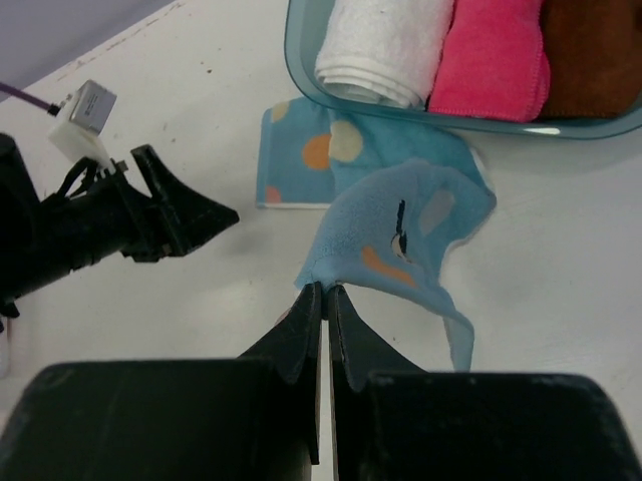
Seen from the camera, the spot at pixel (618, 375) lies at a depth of 35.5 cm.
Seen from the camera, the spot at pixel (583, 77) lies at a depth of 32.9 cm.
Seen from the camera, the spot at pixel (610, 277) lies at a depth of 36.4 cm.
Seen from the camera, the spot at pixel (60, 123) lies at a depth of 30.7 cm.
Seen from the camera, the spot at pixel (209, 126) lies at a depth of 52.6 cm.
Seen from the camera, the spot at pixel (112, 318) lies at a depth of 55.1 cm.
